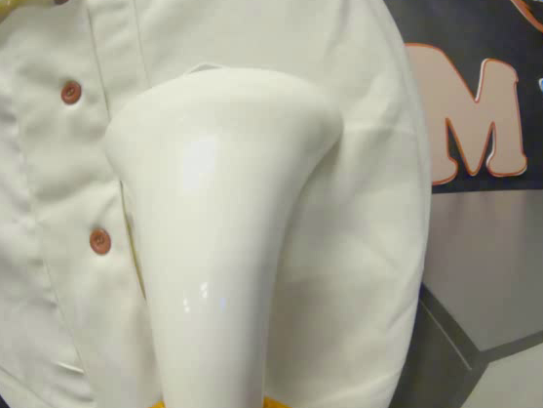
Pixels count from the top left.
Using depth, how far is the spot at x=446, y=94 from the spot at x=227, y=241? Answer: Roughly 23.8 inches in a straight line.
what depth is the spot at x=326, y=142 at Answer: Depth: 5.5 inches.
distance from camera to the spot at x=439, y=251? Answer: Looks like 10.8 inches.
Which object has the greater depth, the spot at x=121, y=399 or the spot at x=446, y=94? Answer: Farther: the spot at x=446, y=94
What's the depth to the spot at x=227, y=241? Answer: Roughly 4.0 inches.
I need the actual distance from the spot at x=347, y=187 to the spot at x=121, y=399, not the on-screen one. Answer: Close to 8.7 inches.
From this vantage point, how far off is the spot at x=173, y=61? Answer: 5.9 inches.
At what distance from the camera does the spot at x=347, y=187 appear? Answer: It's 6.1 inches away.
